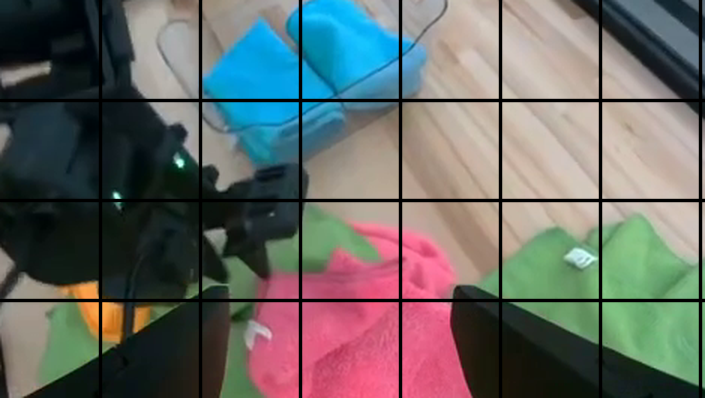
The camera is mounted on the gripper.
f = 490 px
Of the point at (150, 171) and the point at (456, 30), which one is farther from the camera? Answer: the point at (456, 30)
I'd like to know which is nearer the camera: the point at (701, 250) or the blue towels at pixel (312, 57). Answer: the point at (701, 250)
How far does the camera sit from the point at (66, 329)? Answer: roughly 40.3 centimeters
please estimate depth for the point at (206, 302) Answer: roughly 9.0 centimeters
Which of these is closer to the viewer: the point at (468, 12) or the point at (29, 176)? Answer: the point at (29, 176)
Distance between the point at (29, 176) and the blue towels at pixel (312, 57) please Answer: roughly 38.1 centimeters
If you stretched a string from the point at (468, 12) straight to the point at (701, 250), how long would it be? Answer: roughly 34.6 centimeters
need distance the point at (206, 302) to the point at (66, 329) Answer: roughly 39.9 centimeters
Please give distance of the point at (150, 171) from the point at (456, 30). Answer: roughly 43.0 centimeters
